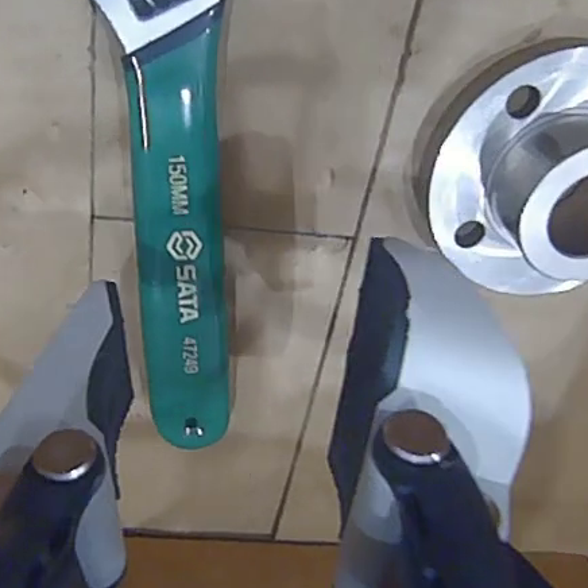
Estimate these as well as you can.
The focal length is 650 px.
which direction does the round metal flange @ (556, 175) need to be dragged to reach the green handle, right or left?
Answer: left
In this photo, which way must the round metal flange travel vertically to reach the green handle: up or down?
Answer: up
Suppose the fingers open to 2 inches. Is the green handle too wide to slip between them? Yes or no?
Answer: no
